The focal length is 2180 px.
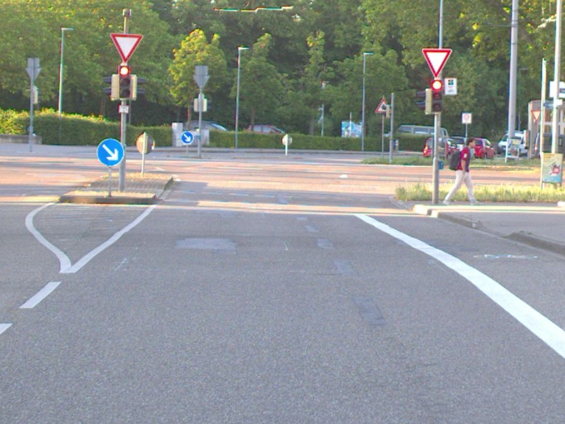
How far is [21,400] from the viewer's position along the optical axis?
11853mm

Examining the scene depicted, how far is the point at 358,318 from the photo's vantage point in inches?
672

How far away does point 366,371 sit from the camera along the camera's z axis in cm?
1324

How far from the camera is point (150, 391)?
12395mm

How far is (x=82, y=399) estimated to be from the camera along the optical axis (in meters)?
11.9

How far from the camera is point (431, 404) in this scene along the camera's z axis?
38.5 ft
